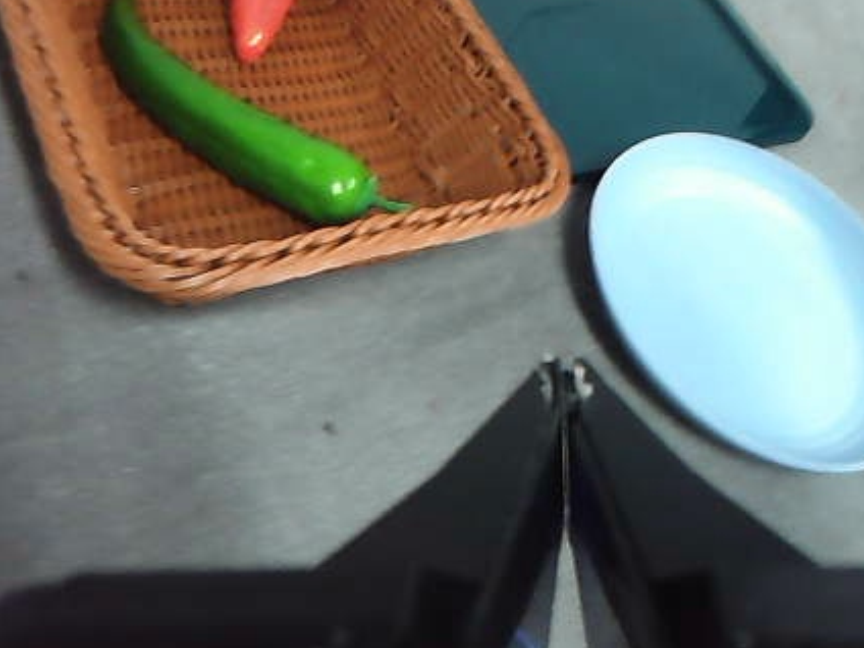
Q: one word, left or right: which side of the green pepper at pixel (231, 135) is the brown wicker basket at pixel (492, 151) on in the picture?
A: Right.
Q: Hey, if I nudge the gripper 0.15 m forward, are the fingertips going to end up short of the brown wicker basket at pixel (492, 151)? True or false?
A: True.
